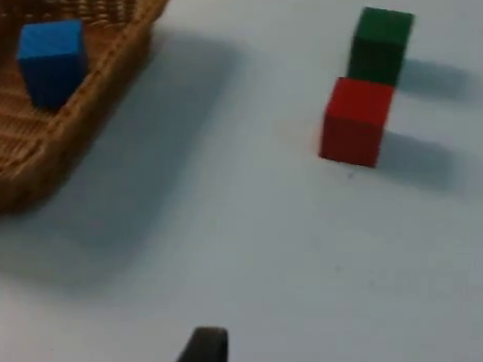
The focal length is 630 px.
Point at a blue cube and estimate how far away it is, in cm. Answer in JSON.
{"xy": [51, 56], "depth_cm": 53.7}
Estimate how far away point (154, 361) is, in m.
0.415
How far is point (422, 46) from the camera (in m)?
0.648
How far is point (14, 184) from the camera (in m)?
0.443
